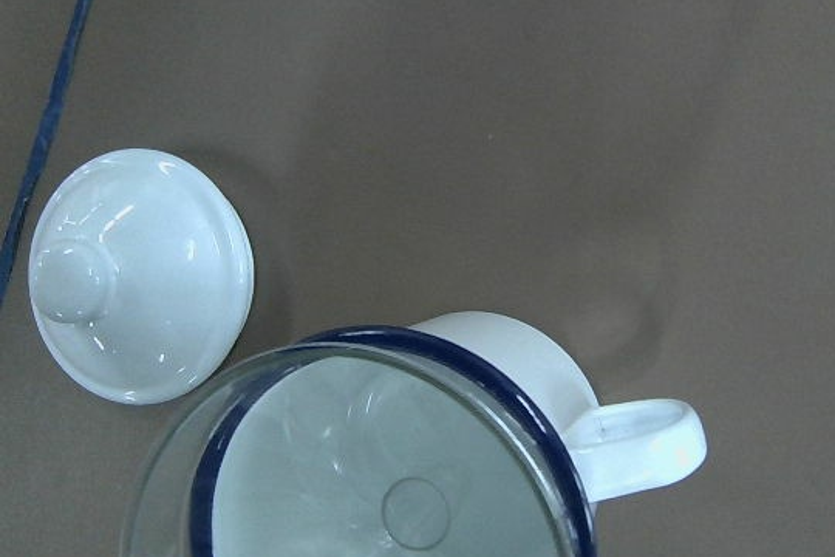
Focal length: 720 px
1. Looking at the picture, what's the actual width of the lid at column 143, row 269?
8.8 cm
2. Which object, the lid at column 143, row 269 or the handle at column 630, row 447, has more distance to the camera?
The lid
3. What's the as-the-crow-flies distance from the lid at column 143, row 269 to the handle at column 630, row 447?
21.0 cm
